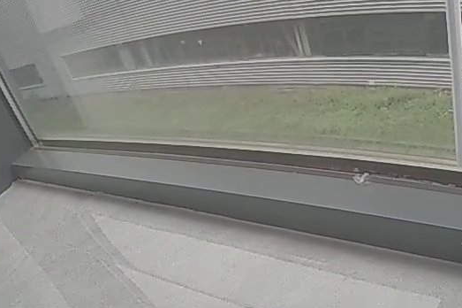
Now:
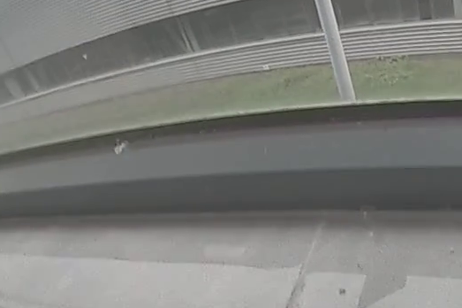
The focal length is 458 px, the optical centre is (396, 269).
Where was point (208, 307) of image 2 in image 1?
out of view
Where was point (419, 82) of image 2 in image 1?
out of view
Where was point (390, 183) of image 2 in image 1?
out of view
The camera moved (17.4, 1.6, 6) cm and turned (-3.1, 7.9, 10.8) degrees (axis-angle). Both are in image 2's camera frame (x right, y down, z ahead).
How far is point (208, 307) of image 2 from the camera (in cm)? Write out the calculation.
Same point in image 1: out of view, so can't triangulate
Depth: about 35.4 cm
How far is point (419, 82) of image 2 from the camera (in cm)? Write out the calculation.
Same point in image 1: out of view, so can't triangulate
Depth: about 38.6 cm
